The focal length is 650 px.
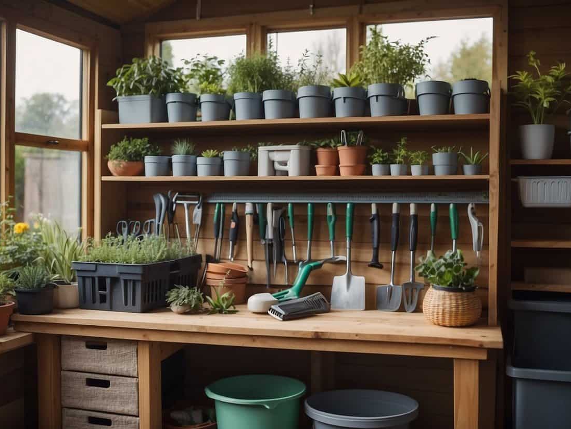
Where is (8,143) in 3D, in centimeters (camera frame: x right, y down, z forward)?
(-126, -32, 297)

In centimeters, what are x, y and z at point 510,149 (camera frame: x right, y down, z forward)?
(106, -31, 311)

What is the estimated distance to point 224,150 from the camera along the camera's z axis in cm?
343

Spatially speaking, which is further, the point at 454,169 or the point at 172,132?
the point at 172,132

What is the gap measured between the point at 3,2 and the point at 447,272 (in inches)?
89.7

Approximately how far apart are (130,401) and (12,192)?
3.62 feet

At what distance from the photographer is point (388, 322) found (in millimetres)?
2757

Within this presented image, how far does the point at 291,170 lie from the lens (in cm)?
310

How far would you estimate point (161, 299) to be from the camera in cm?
305

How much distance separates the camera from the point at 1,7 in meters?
2.91

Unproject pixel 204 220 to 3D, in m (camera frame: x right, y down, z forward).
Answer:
(-0.43, 0.03, 3.49)

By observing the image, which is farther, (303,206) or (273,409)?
(303,206)

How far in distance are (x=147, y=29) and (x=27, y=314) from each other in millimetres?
1654

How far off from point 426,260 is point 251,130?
1.15 m

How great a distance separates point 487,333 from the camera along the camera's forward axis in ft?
8.51

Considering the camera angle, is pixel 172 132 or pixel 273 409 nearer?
pixel 273 409

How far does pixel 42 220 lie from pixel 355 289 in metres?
1.55

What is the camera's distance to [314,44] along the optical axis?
3377 millimetres

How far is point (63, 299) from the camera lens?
119 inches

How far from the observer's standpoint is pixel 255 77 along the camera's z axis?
10.4 feet

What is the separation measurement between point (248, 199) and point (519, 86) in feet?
4.57
